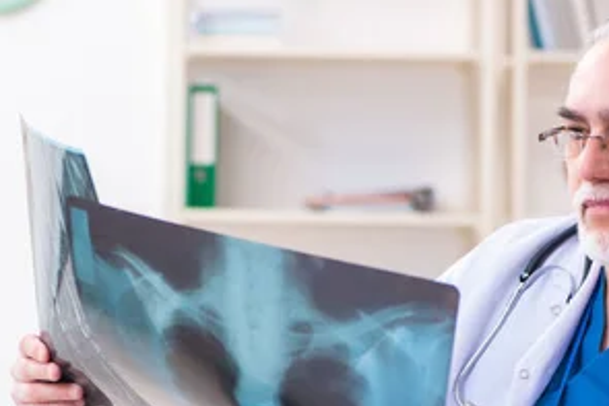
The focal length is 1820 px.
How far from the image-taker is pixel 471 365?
6.40 ft

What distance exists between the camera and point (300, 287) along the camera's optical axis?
1276 millimetres

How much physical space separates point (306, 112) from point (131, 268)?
332 centimetres

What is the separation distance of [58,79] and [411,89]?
892 mm

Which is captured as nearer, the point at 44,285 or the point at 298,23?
the point at 44,285

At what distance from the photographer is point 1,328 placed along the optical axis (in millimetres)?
4551

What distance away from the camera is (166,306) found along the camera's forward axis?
1312mm

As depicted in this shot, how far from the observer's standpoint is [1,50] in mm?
4577

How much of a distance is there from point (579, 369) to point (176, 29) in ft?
8.55

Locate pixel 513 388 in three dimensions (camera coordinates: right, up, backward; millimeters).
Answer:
(214, -191, -1868)

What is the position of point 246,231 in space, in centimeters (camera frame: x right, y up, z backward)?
(-15, -7, -464)

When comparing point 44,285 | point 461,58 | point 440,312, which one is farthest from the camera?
point 461,58

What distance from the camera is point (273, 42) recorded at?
437 cm

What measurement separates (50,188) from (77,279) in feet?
0.25

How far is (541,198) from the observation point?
4694 millimetres

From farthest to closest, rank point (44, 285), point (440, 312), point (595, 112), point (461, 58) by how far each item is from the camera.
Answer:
point (461, 58) → point (595, 112) → point (44, 285) → point (440, 312)

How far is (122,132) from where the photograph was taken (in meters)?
4.58

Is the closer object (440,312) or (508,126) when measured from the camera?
(440,312)

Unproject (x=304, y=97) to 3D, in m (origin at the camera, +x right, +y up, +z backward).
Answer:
(0.00, 0.27, -4.62)

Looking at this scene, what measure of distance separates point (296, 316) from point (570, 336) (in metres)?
0.68

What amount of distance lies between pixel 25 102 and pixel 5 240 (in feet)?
1.15

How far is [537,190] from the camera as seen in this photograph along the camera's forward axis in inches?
185

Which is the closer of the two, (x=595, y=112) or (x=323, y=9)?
(x=595, y=112)
